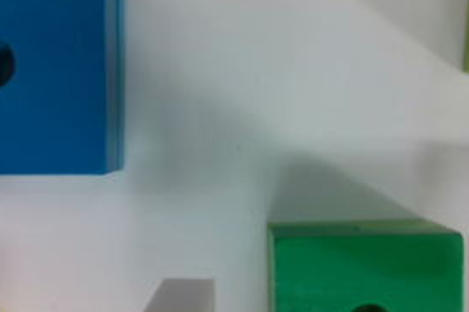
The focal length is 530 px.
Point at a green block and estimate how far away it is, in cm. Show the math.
Position in the image: (364, 292)
Opposite edges: (269, 290), (462, 290)
Size in the image = 462 - 269 = 193 px
True size: about 6.0 cm
Depth = focal length * true size / size in the image = 530 * 6.0 / 193 = 16.5 cm
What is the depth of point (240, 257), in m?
0.195
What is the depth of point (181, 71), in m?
0.191
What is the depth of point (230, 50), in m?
0.192
